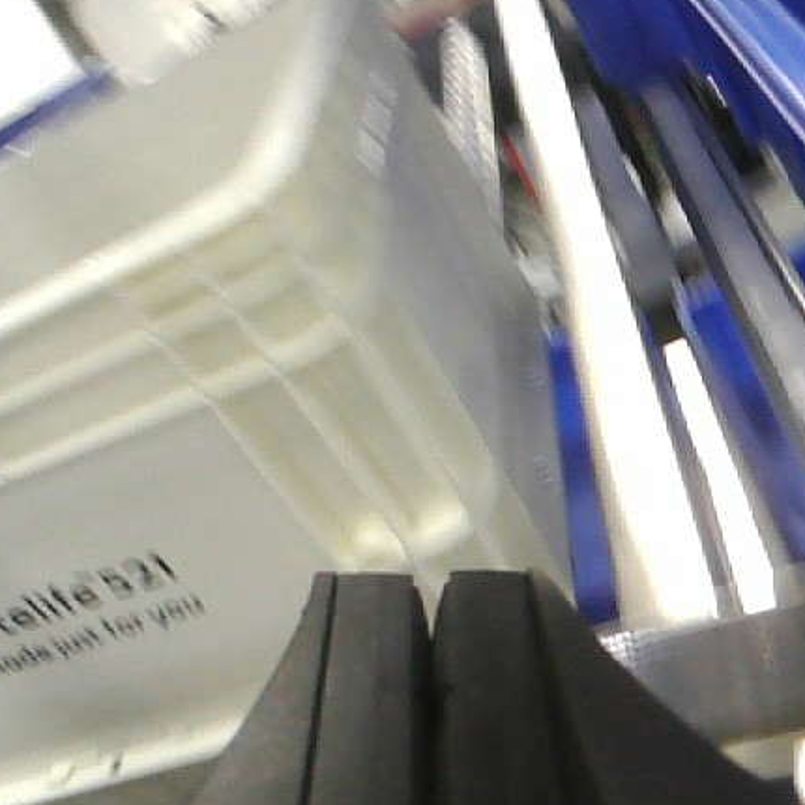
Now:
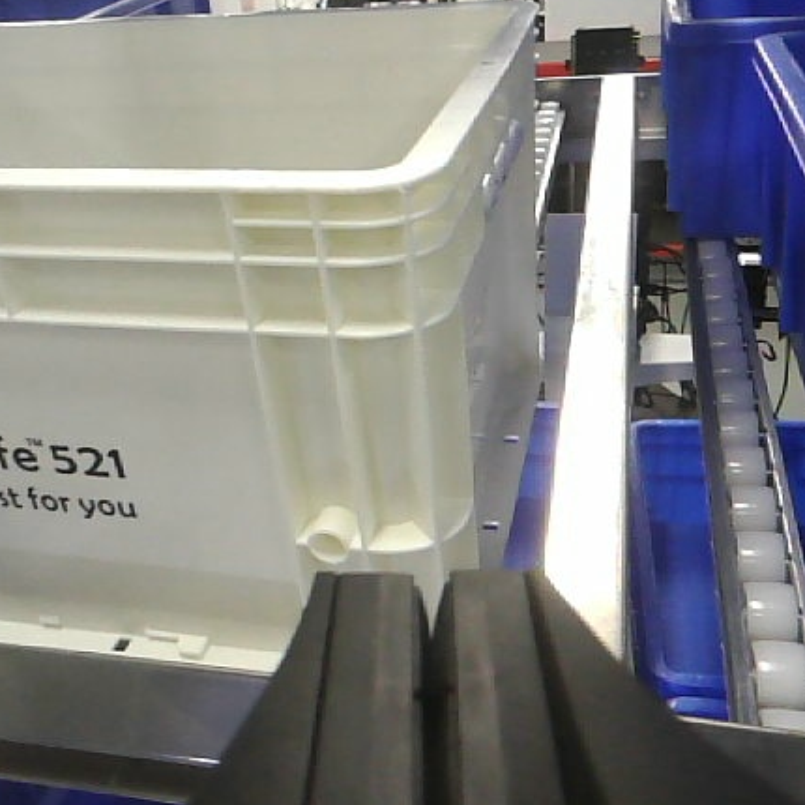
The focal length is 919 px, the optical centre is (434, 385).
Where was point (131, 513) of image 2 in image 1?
[198, 606]
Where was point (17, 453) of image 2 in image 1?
[76, 594]
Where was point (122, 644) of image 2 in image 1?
hidden
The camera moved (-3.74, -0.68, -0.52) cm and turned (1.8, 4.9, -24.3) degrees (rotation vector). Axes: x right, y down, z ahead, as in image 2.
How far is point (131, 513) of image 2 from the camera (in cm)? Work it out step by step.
Match in image 1: (198, 606)
Lens distortion: small
Without the rotation = (198, 606) rotated by (-1.8, -4.9, 24.3) degrees = (33, 505)
Parallax in x = 33 − 131 = -98 px
Pixels from centre = 33 − 434 = -401 px
Depth = (focal length × move right − pixels from centre × move ahead) ÷ parallax = (919 × (-3.74) − (-401) × (-0.52)) ÷ (-98) = (-3437.06 − 208.52) ÷ (-98) = -3645.58 ÷ (-98) = 37.2 cm
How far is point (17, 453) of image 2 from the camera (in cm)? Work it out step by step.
Match in image 1: (76, 594)
Lens distortion: small
Without the rotation = (76, 594) rotated by (-1.8, -4.9, 24.3) degrees = (-82, 442)
Parallax in x = -82 − 17 = -99 px
Pixels from centre = -82 − 434 = -516 px
Depth = (focal length × move right − pixels from centre × move ahead) ÷ parallax = (919 × (-3.74) − (-516) × (-0.52)) ÷ (-99) = (-3437.06 − 268.32) ÷ (-99) = -3705.38 ÷ (-99) = 37.4 cm
